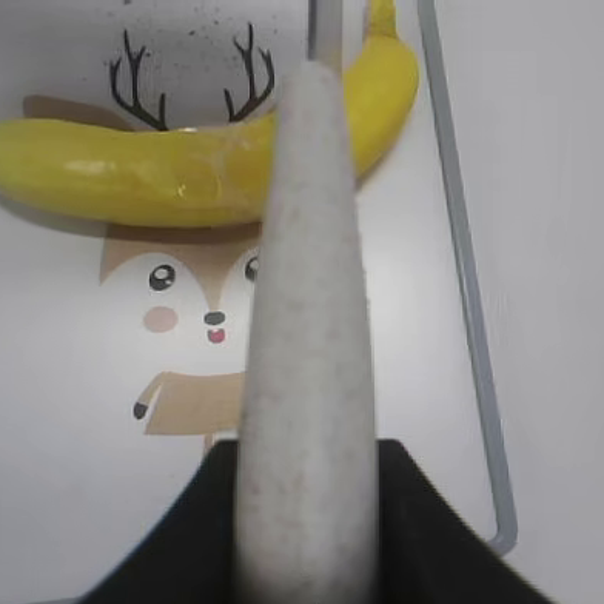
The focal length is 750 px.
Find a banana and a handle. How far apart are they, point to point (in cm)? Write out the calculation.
Banana: at (176, 162), depth: about 28.5 cm
Handle: at (308, 355), depth: about 9.8 cm
Difference across the image: about 8.6 cm
Depth difference = 28.5 - 9.8 = 18.7 cm
Distance = sqrt(difference across the image^2 + depth difference^2) = sqrt(8.6^2 + 18.7^2) = 20.6 cm
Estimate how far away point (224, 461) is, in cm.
10.7
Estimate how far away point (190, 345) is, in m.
0.30
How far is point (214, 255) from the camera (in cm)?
30.9
